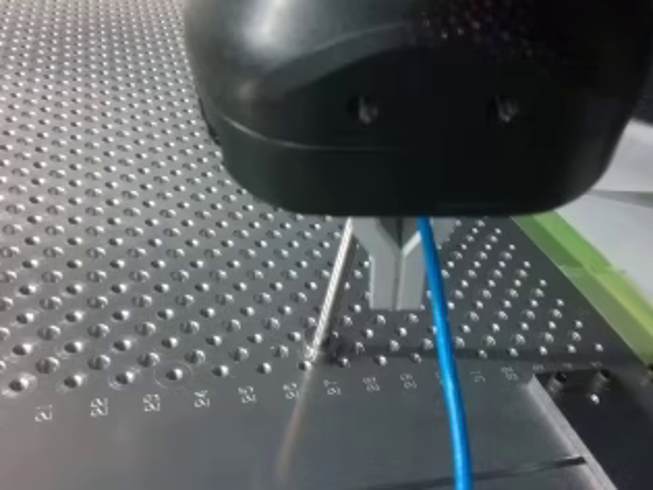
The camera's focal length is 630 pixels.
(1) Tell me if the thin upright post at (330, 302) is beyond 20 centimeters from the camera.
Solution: yes
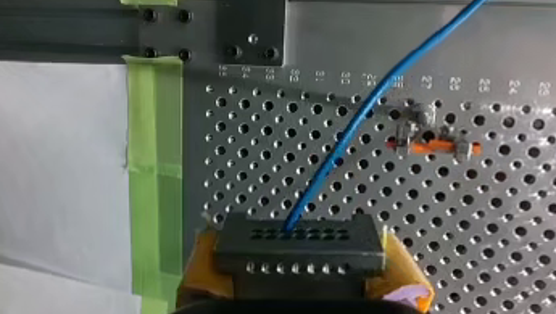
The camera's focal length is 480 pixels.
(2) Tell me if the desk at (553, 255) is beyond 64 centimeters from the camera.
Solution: no
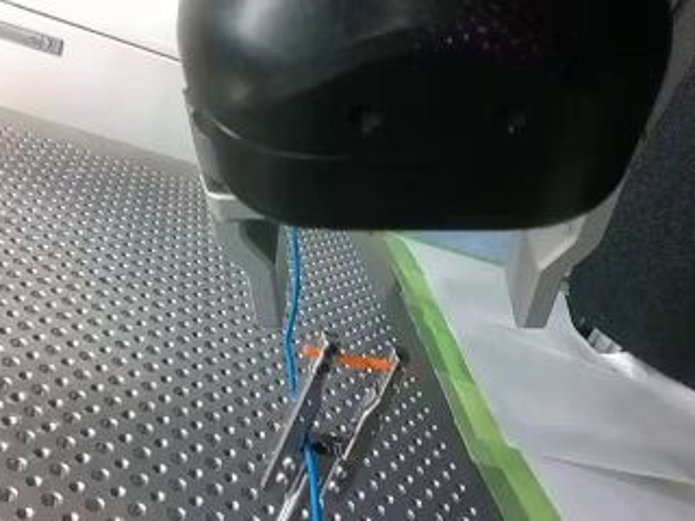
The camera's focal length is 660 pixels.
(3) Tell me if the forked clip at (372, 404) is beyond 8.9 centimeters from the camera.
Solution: yes
